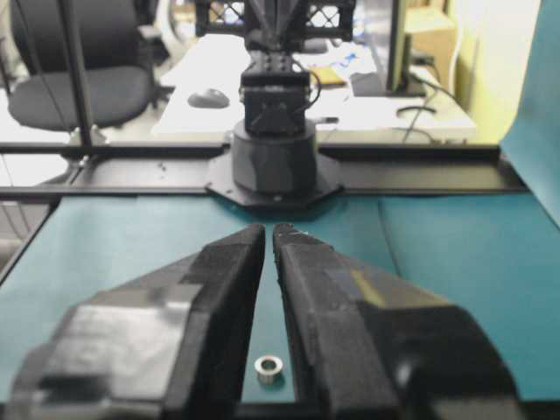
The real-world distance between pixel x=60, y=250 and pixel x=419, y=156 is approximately 484 mm.
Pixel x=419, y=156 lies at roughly 797 mm from the camera.
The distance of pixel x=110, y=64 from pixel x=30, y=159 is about 1120 mm.
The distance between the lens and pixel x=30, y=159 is 944 mm.
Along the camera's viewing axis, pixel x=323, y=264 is 113 mm out.
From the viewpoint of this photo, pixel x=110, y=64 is 1965 mm away.
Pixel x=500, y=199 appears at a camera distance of 695 mm.
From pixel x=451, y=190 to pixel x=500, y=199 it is 59 mm.
